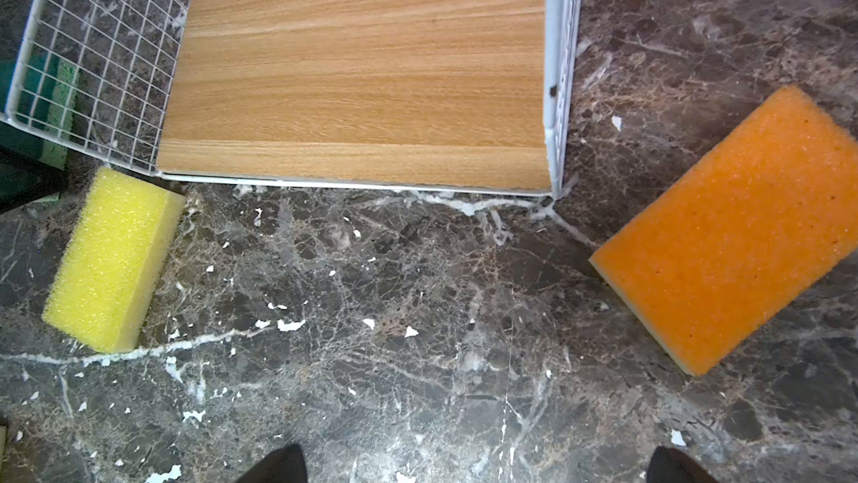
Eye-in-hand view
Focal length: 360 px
the depth move for the orange rectangular foam sponge seen at (789, 193) to reach the yellow sponge seen at (101, 292), relative to the camera, is farther
Vertical direction in the photo, the orange rectangular foam sponge seen at (789, 193) to the yellow sponge seen at (101, 292): down.
Compared with the yellow sponge seen at (101, 292), the orange rectangular foam sponge seen at (789, 193) sits to the right in the photo.
